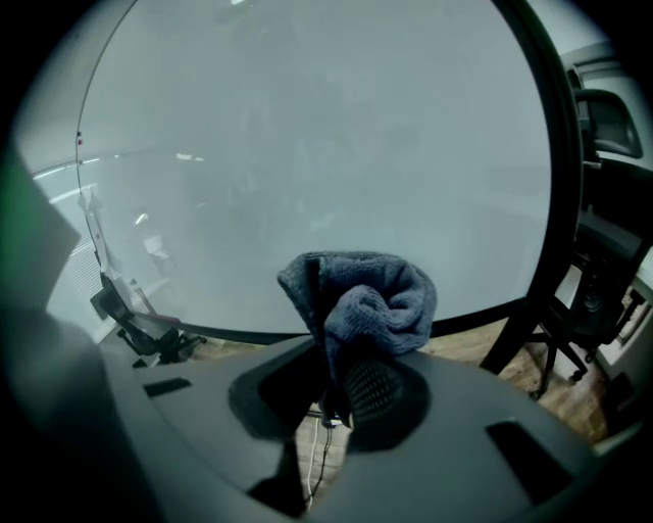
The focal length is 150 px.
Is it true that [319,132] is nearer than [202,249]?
Yes

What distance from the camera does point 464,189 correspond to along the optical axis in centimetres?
25.2

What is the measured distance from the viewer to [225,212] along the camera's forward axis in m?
0.33

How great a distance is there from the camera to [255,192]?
309 mm

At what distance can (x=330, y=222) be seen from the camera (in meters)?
0.30

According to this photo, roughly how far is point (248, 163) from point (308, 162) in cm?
15.0

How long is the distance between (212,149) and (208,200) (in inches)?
5.73

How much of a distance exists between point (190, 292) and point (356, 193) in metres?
0.58

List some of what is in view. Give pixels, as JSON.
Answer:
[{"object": "bunched blue cloth", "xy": [373, 298]}]

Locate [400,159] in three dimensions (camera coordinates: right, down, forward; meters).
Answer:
(0.135, -0.206, 0.260)

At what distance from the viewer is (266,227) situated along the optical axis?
1.053 feet

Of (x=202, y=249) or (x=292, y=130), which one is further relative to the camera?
(x=202, y=249)

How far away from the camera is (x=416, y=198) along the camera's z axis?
0.891ft

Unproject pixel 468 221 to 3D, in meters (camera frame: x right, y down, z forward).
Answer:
(0.296, -0.091, 0.265)

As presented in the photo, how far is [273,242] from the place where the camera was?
326 millimetres

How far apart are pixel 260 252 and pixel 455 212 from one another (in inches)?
17.24

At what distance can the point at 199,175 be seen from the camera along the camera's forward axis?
31.7 cm

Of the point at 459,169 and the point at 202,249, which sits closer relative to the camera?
the point at 459,169
